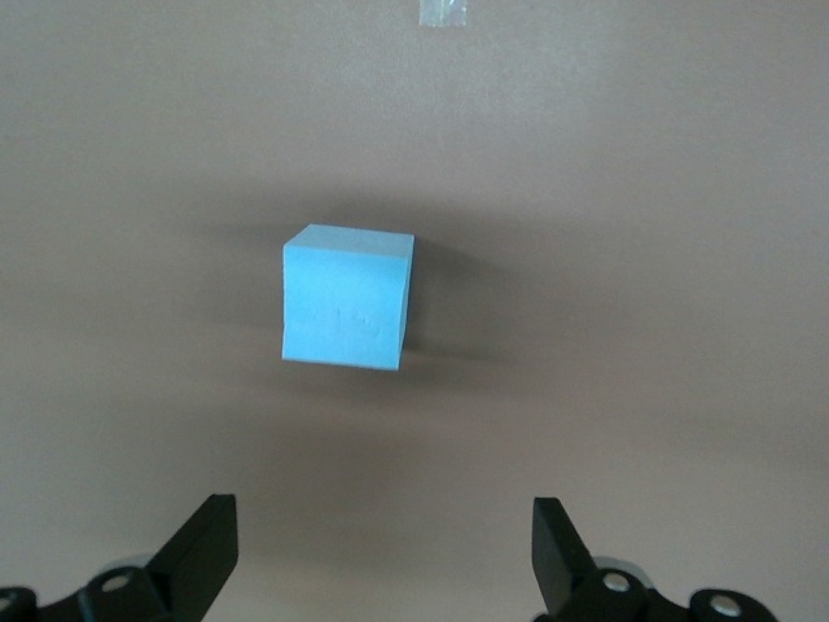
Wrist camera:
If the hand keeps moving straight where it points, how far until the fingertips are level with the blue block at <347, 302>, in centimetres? 5.3
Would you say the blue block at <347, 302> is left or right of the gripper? left
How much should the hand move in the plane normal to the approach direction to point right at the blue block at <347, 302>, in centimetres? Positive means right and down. -1.9, -6.4
